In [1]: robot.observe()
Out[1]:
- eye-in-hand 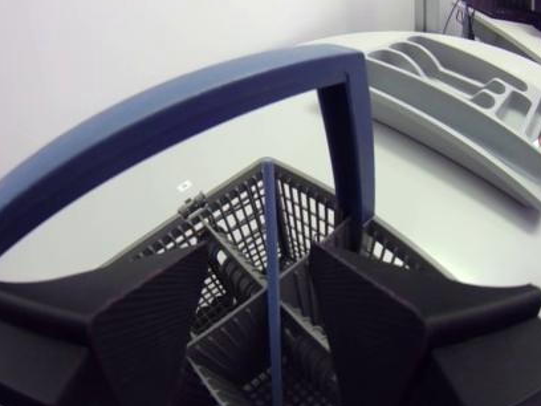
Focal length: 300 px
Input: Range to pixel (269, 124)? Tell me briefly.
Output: Maybe 439 mm.
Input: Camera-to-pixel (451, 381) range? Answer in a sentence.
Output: It's about 33 mm away.
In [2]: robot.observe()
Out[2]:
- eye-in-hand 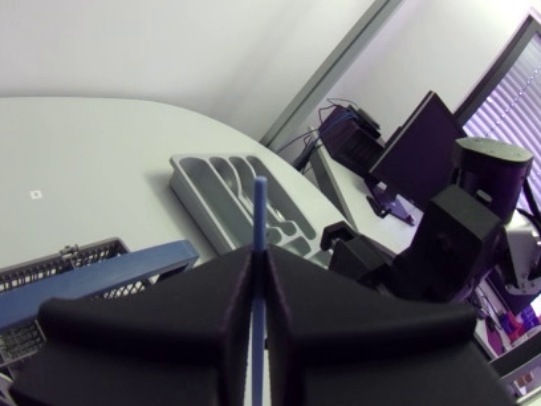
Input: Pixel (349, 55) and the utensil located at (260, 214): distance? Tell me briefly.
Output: Straight line: 874 mm.
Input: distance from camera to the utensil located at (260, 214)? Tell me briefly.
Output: Roughly 109 mm.
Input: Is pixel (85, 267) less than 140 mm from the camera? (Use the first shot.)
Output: No
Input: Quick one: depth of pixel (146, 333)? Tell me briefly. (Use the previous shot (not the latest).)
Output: 63 mm or so.
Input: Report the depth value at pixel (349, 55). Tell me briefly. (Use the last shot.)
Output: Approximately 816 mm.
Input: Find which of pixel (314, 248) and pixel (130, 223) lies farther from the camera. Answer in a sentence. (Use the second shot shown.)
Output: Pixel (314, 248) is further away.
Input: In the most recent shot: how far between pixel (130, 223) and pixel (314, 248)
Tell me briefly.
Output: Estimated: 386 mm.
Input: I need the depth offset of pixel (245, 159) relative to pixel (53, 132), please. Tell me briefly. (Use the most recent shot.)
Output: Just about 262 mm.
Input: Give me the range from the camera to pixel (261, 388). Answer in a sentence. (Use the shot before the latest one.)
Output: It's about 187 mm away.
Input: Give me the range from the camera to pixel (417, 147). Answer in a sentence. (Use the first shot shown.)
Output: I'd estimate 349 mm.
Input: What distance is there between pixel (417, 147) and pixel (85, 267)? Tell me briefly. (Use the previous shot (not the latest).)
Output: Just about 438 mm.
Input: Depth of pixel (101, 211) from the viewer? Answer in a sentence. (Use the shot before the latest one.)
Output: That's 372 mm.
